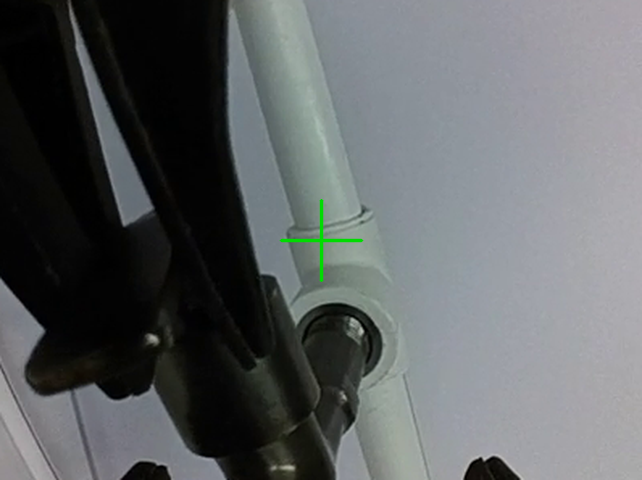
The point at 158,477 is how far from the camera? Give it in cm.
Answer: 9.0
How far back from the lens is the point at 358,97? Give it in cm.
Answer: 58.3
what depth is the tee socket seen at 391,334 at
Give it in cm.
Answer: 18.4
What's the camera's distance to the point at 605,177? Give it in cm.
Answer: 54.5
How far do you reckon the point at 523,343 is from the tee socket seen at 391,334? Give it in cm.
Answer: 41.9
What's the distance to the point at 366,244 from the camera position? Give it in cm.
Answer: 19.7
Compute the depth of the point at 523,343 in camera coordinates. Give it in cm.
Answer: 55.0
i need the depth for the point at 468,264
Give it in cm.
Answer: 56.2
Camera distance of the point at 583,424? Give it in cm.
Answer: 53.7
